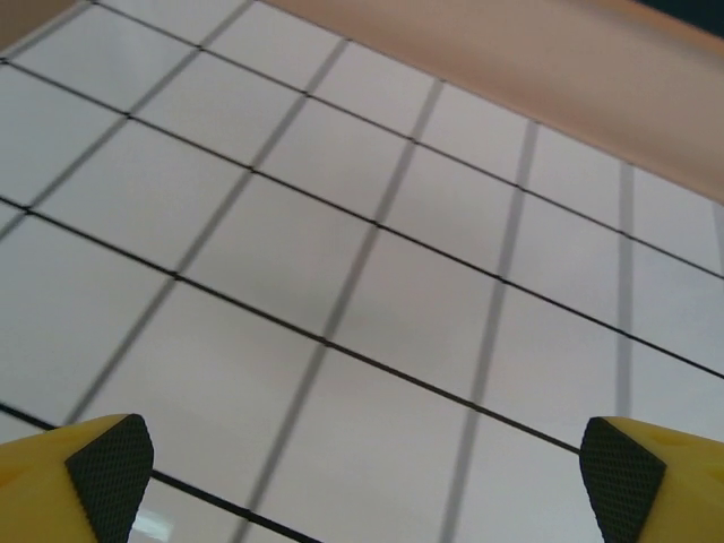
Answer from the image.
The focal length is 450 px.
- Estimate the camera's range to point (18, 68). Reply in plain English.
- About 32.6 centimetres.
- Estimate the camera's range to point (303, 320). Reply in plain English.
- About 27.6 centimetres.
- Estimate the camera's range to point (322, 158). Reply in plain English.
- About 34.8 centimetres.
- Estimate the camera's range to point (191, 369). Reply in plain English.
- About 24.7 centimetres.
- Estimate the camera's range to point (31, 382). Reply in plain English.
- About 22.5 centimetres.
